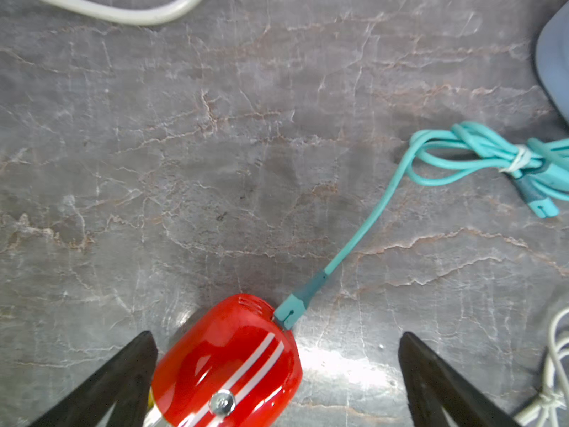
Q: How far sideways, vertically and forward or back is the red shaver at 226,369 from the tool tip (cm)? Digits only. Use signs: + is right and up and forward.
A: [-2.1, -0.8, -0.4]
